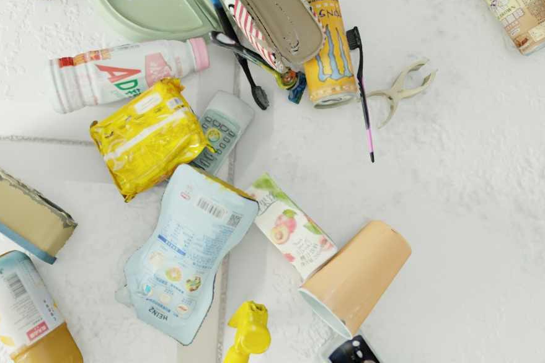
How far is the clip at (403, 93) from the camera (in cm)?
71.3
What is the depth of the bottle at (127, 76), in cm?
69.7
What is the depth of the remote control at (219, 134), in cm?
70.1
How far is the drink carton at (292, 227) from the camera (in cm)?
67.1
